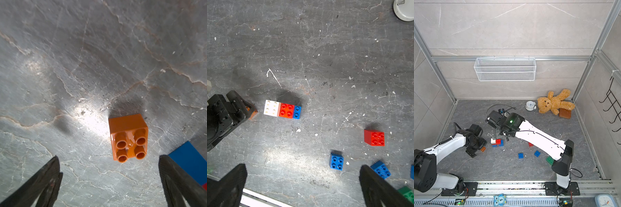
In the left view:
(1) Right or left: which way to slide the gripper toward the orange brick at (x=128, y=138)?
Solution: Right.
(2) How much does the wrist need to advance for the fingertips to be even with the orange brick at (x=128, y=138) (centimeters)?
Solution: About 1.1 centimeters.
